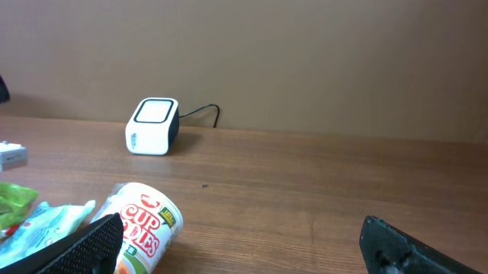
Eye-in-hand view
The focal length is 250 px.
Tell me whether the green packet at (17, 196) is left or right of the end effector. Left
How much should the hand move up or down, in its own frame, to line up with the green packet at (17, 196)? Down: 148 millimeters
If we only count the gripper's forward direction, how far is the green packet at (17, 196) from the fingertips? Roughly 202 millimeters
